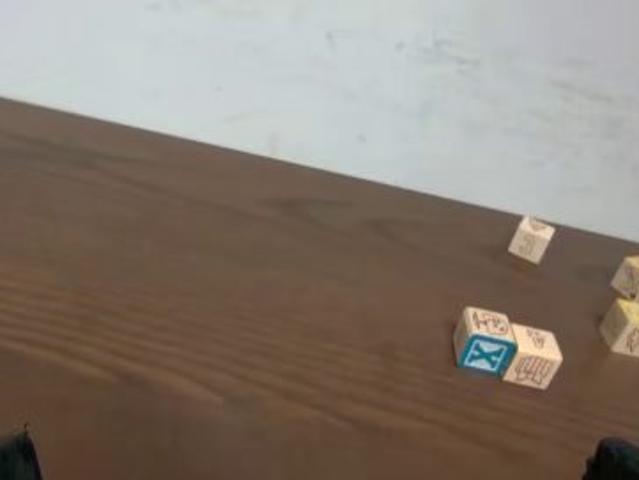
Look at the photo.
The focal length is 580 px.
> Is the whitish block at (484, 340) placed to the left of the hand? Yes or no?
No.
> On which side of the small pale cube at (535, 362) do the gripper's jaws appear in the photo, left or right?
left
